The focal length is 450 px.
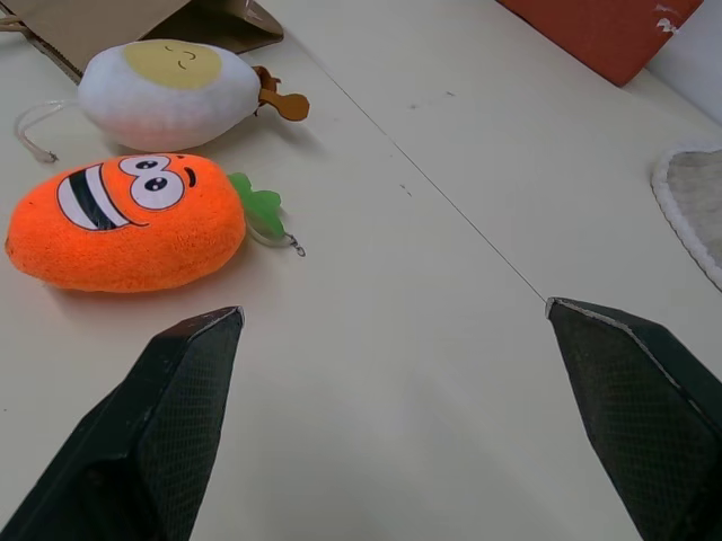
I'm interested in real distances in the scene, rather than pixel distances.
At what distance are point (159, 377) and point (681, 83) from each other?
0.673 m

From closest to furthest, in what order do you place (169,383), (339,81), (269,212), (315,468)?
(169,383) < (315,468) < (269,212) < (339,81)

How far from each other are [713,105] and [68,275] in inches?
26.09

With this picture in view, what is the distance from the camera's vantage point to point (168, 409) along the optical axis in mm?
64

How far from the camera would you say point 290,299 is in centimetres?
22.6

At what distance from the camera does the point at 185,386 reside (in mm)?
69

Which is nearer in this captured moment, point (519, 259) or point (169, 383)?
point (169, 383)

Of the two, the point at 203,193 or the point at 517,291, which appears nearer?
the point at 203,193

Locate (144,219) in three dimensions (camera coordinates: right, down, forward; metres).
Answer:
(-0.084, -0.020, 0.178)

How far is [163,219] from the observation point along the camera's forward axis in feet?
0.593

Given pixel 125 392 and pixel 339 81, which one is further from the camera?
pixel 339 81

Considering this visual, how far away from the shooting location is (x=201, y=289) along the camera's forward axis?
218 millimetres

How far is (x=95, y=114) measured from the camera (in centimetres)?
21.9

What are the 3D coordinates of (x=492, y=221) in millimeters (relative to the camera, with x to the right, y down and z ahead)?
(95, -33, 307)

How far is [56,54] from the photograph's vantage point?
11.40 inches

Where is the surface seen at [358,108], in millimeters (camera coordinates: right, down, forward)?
(3, -123, 340)

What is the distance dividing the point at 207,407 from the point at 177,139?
7.59 inches

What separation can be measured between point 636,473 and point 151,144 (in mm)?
242

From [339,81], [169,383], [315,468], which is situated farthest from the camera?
[339,81]

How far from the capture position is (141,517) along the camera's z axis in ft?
0.199

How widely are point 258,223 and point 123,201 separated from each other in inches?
2.83

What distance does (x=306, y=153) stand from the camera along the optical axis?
0.294 m

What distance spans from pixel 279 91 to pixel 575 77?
0.347 m
